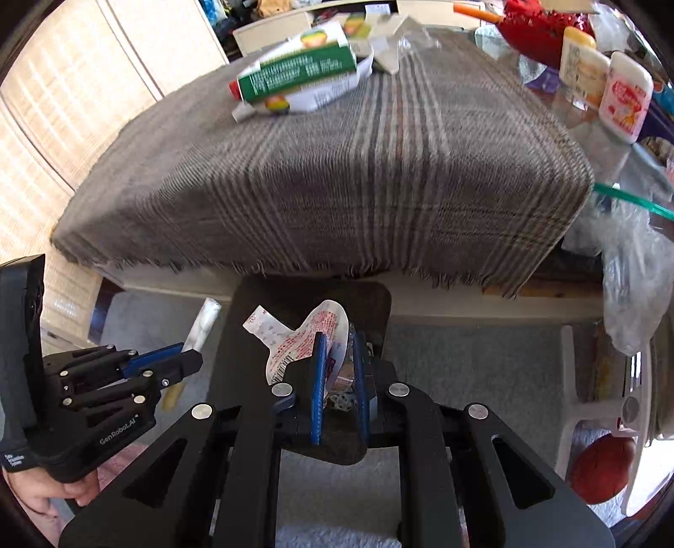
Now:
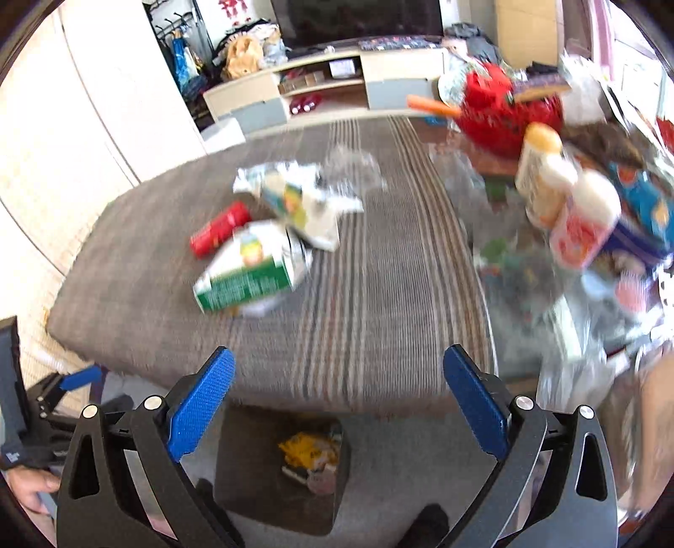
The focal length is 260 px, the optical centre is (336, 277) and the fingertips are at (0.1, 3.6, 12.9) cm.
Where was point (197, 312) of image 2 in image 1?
[229, 127]
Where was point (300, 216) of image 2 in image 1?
[363, 32]
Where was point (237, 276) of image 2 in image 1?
[294, 57]
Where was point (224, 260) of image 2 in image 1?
[279, 51]
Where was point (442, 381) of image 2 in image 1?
[539, 161]
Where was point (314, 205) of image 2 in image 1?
[379, 17]
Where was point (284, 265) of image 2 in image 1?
[349, 49]
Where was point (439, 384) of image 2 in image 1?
[538, 159]
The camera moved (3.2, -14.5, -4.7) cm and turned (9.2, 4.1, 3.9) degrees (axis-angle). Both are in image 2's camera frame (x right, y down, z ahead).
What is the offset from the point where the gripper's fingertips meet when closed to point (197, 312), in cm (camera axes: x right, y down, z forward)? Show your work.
Same point in image 1: (229, 127)
Lens distortion: too large to triangulate
Depth by eye ≈ 27.1 cm
Right of the camera ≈ -16.3 cm
Down from the camera ≈ 4.0 cm
Offset = (right, down, depth) - fingertips = (-16.3, 4.0, 27.1) - (0.1, 3.6, 12.9) = (-16.4, 0.4, 14.2) cm
Would the fingertips close on that exact spot? no
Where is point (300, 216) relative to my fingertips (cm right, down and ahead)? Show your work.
Same point in image 1: (363, 32)
Lens distortion: too large to triangulate
Depth by eye ≈ 24.3 cm
Right of the camera ≈ -3.5 cm
Down from the camera ≈ -5.8 cm
Offset = (right, down, depth) - fingertips = (-3.5, -5.8, 24.3) - (0.1, 3.6, 12.9) = (-3.6, -9.4, 11.4) cm
Would the fingertips close on that exact spot? no
